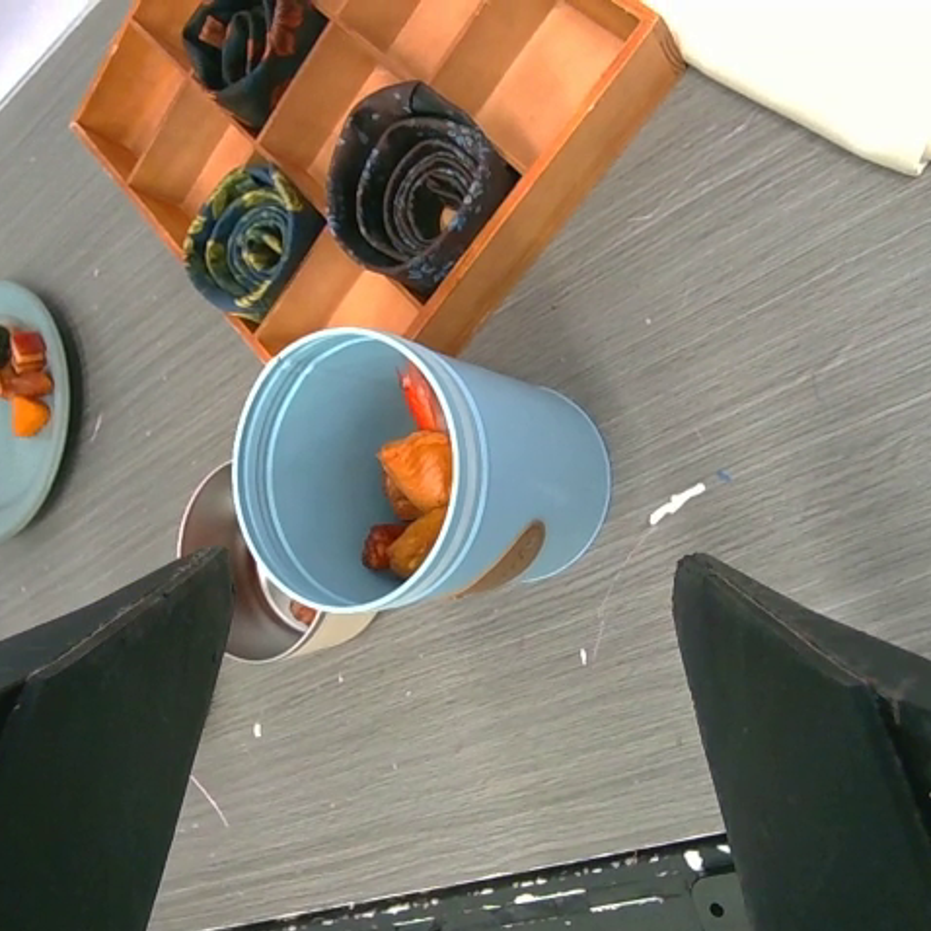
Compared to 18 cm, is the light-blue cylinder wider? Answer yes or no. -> No.
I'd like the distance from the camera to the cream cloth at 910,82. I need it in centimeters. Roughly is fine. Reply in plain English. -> The cream cloth at 910,82 is at a depth of 31 cm.
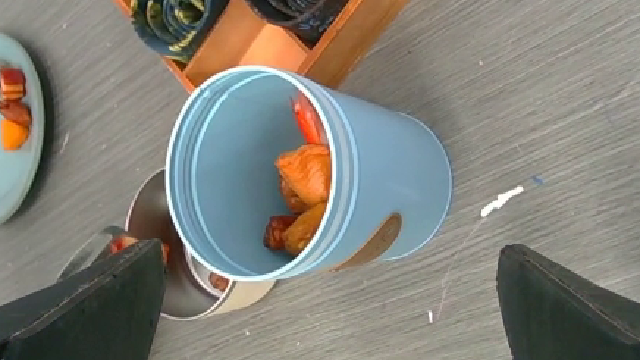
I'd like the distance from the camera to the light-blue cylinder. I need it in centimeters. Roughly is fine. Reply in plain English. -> The light-blue cylinder is at a depth of 32 cm.
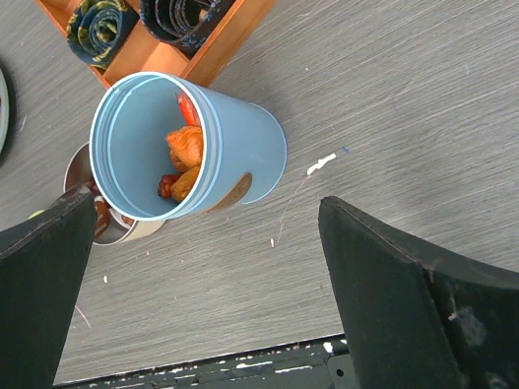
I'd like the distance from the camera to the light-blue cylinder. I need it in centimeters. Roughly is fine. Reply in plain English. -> The light-blue cylinder is at a depth of 32 cm.
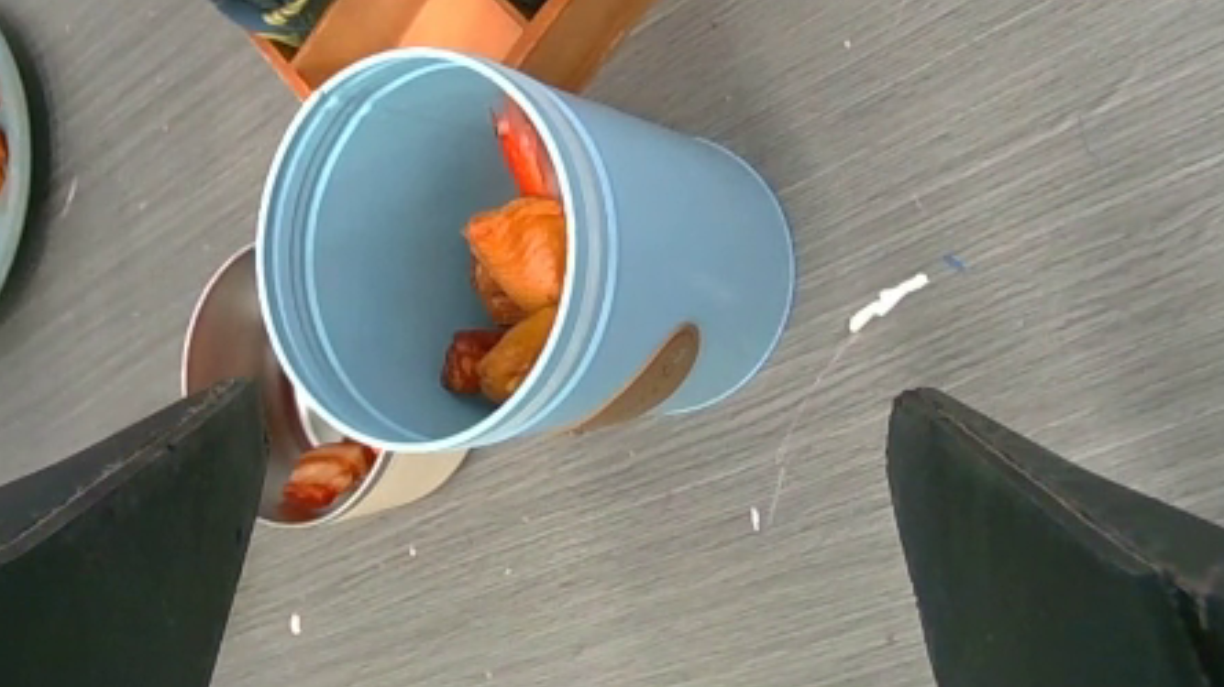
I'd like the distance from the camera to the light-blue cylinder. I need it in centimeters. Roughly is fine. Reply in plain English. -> The light-blue cylinder is at a depth of 30 cm.
